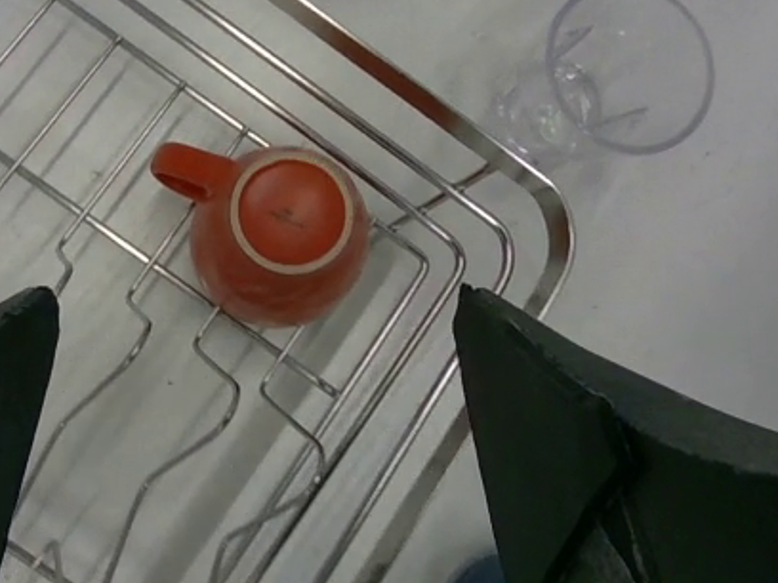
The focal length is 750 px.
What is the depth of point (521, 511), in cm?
11.6
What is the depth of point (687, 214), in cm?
33.6
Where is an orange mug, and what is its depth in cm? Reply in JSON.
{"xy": [281, 218], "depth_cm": 22.8}
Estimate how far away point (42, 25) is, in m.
0.31
